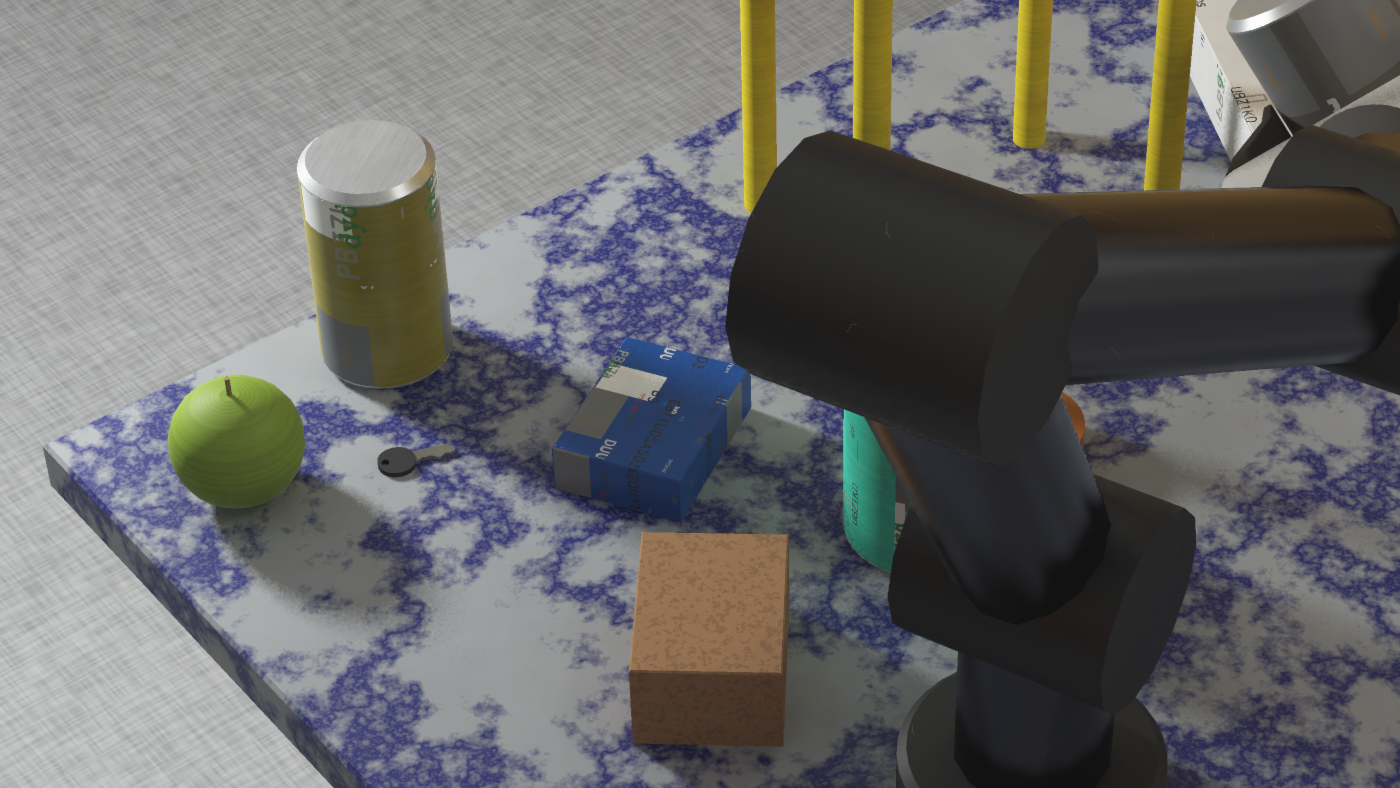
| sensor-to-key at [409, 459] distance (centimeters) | 160 |
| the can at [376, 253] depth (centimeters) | 158 |
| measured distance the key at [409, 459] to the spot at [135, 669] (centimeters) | 96 |
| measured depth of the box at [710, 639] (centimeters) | 144 |
